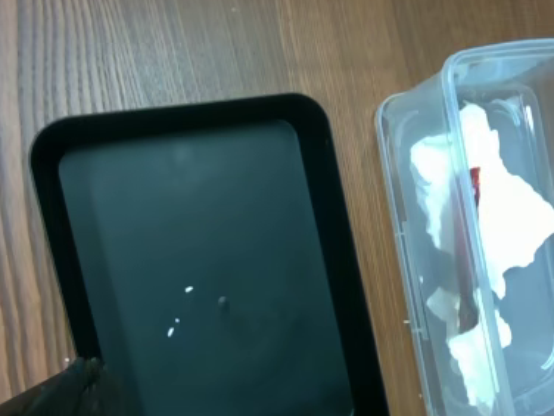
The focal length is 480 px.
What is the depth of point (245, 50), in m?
0.363
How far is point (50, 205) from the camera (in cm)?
29.7
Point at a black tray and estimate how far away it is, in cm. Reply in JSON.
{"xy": [189, 192], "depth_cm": 33.9}
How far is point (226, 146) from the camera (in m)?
0.352
